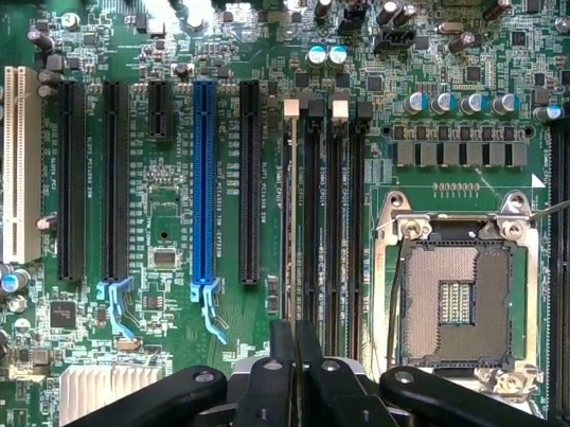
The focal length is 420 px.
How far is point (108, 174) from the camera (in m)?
0.19
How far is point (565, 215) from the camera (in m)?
0.19
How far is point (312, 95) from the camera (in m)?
0.19
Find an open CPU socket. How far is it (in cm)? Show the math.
Position in the image: (450, 300)
Opposite edges: (372, 296), (537, 296)
Size in pixels = 537 − 372 = 165 px
Real size ≈ 7.7 cm
Depth = focal length × real size / size in pixels = 420 × 7.7 / 165 = 19.6 cm
